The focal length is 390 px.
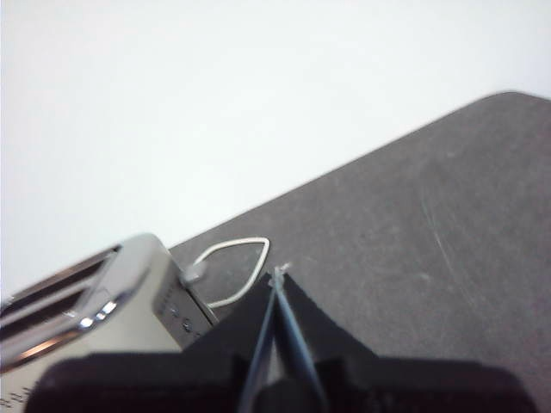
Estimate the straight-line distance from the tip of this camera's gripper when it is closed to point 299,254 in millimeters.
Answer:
475

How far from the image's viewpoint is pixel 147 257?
0.37 metres

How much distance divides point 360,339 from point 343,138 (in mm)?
477

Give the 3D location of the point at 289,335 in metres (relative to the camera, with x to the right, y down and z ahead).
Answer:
(0.002, 0.033, 0.098)

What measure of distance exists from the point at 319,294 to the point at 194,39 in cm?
49.2

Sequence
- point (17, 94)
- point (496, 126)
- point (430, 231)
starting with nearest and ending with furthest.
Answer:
point (430, 231) < point (496, 126) < point (17, 94)

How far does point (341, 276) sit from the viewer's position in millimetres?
509

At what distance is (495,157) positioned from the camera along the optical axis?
0.58 metres

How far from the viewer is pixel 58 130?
29.46 inches

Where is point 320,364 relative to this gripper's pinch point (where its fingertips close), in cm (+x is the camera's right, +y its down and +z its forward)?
(0.7, 0.5, -5.9)

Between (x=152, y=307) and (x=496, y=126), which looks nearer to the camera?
(x=152, y=307)

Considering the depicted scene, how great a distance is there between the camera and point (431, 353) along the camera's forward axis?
0.36 meters

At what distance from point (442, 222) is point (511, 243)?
98 mm

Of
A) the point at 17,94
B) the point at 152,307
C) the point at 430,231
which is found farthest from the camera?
the point at 17,94

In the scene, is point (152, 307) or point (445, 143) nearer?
point (152, 307)

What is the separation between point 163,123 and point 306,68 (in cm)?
29.5

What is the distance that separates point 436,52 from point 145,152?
58.7 cm

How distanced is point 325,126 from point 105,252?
0.49 m

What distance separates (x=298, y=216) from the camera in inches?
28.17

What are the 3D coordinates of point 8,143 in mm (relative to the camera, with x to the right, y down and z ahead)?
(-531, -121, 754)

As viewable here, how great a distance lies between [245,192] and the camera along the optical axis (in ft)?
2.74

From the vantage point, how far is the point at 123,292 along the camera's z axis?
32.7 cm

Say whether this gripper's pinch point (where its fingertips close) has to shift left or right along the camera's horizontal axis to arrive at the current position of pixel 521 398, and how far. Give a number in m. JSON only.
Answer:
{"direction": "right", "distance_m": 0.034}

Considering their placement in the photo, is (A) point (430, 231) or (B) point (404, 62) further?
(B) point (404, 62)

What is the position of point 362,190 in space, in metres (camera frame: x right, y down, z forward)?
(0.141, -0.026, 0.685)

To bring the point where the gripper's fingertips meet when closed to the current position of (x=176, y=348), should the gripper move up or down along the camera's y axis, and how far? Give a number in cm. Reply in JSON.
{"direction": "down", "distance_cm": 10.3}

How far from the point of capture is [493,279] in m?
0.39
